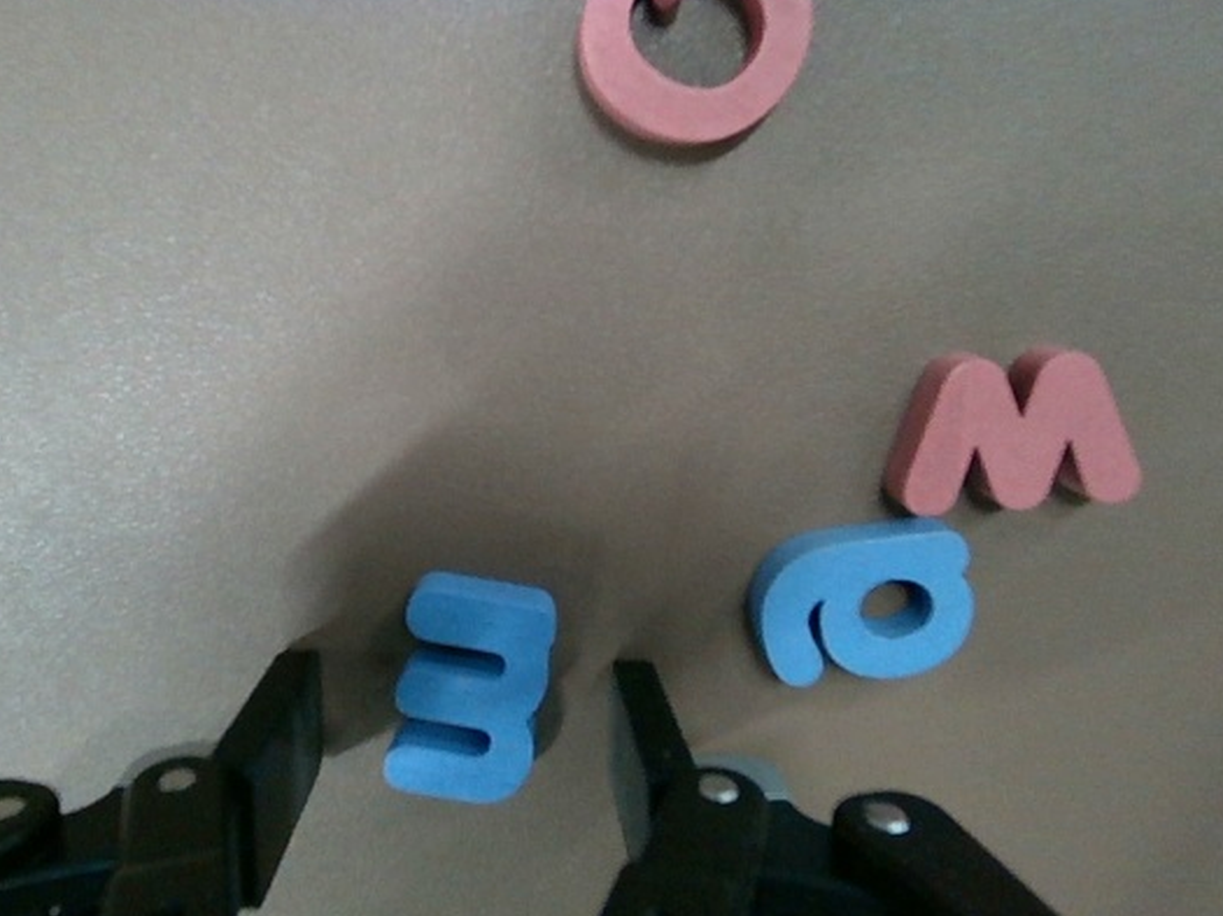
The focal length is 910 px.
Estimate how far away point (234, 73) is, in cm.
13.6
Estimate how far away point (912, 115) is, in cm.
13.4
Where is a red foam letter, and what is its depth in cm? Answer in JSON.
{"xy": [1040, 423], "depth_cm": 13.4}
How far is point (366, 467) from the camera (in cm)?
14.6
